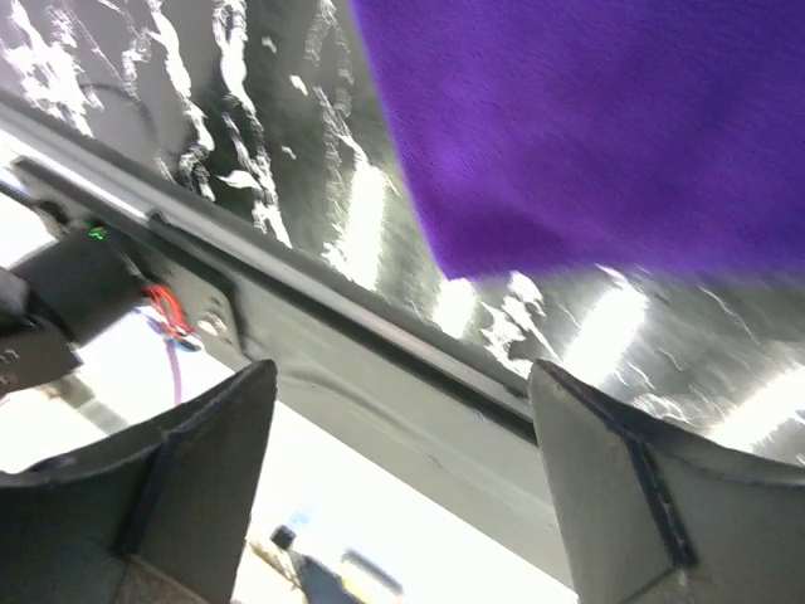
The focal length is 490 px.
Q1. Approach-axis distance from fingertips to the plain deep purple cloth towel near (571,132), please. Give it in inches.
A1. 1.2

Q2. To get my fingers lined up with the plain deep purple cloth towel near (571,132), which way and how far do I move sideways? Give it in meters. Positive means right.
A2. +0.043

